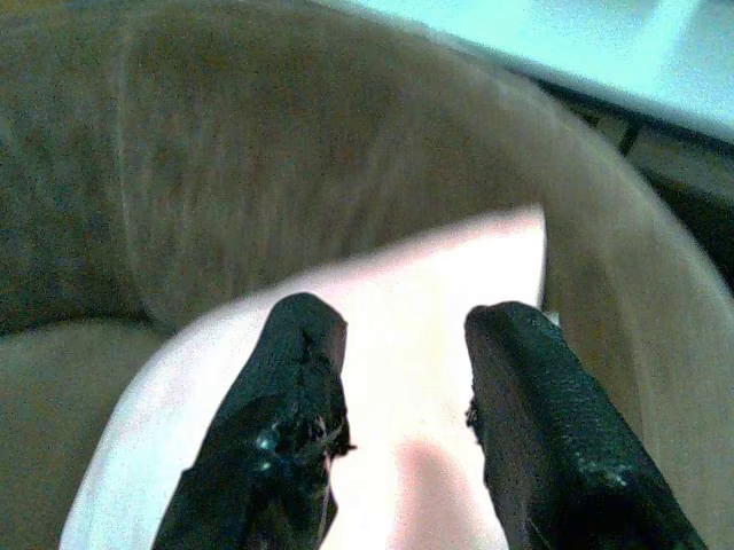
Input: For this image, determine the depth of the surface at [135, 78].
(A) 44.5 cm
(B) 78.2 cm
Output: (A)
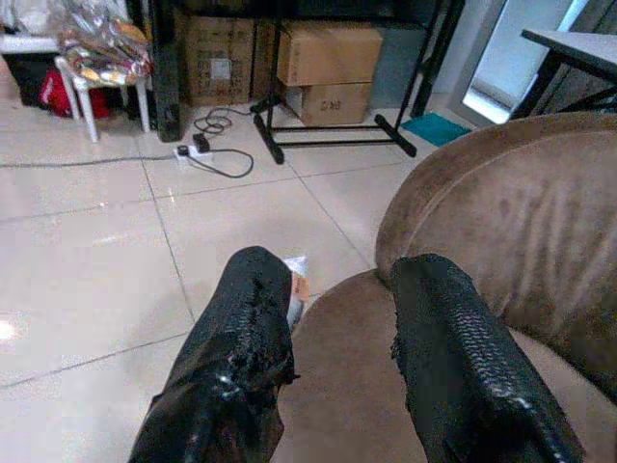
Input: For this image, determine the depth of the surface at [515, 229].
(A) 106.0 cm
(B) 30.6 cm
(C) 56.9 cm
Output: (C)
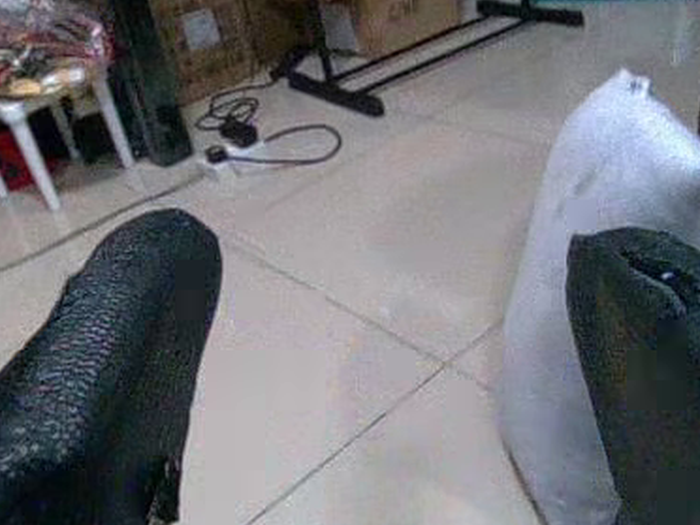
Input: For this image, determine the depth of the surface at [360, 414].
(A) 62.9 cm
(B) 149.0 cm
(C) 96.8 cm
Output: (C)
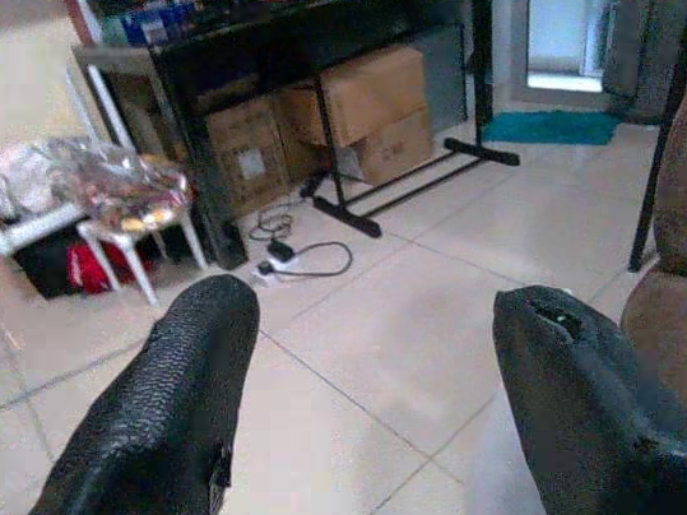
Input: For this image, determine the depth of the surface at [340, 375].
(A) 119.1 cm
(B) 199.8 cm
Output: (A)
